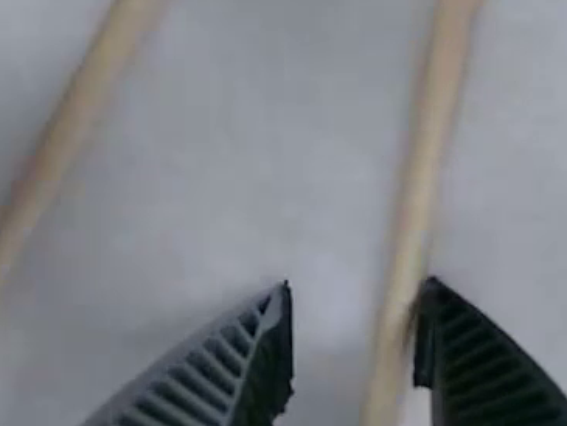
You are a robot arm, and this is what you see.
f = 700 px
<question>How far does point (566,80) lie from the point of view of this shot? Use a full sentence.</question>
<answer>From the viewpoint of this photo, point (566,80) is 109 millimeters away.</answer>
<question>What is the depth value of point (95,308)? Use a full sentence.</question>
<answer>From where the picture was taken, point (95,308) is about 136 millimeters away.</answer>
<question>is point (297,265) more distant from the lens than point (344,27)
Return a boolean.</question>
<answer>True</answer>
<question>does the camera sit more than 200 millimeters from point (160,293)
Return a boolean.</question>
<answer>False</answer>
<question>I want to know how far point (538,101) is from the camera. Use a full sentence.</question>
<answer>The camera sees point (538,101) at a depth of 111 millimeters.</answer>
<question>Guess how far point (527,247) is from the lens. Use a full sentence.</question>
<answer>The scene depth at point (527,247) is 125 millimeters.</answer>
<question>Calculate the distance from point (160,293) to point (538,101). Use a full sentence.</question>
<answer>Point (160,293) and point (538,101) are 75 millimeters apart.</answer>
